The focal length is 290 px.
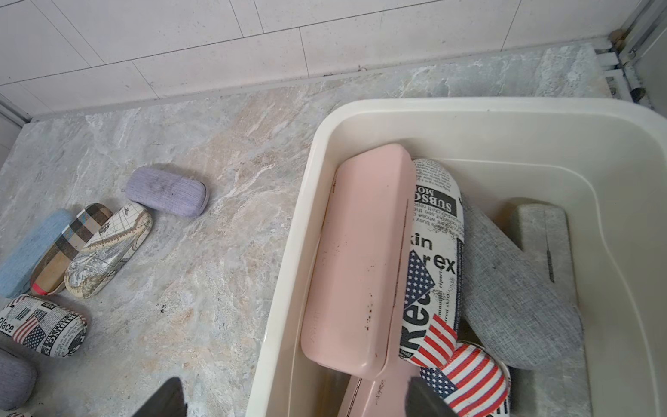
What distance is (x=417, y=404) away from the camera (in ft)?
0.281

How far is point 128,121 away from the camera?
22.35 inches

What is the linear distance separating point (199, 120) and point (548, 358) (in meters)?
0.579

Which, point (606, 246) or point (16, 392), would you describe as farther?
point (16, 392)

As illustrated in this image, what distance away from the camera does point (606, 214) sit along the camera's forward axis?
0.243 meters

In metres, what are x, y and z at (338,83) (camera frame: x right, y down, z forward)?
(0.004, -0.203, 0.527)

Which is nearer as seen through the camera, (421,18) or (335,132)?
(335,132)

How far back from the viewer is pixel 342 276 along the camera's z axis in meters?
0.214

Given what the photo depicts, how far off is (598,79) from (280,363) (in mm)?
528

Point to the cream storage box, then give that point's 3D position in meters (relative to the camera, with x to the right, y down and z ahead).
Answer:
[470, 106], at (0.103, -0.072, 0.247)

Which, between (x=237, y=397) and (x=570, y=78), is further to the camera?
(x=570, y=78)

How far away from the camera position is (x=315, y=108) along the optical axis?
0.511 m

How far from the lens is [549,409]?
220mm

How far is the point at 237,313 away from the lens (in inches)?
14.63

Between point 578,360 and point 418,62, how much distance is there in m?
0.447

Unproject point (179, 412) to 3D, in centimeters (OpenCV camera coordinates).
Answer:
(-4.7, 5.8, 7.9)

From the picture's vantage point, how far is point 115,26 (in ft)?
1.476

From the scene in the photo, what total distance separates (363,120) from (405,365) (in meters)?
0.197
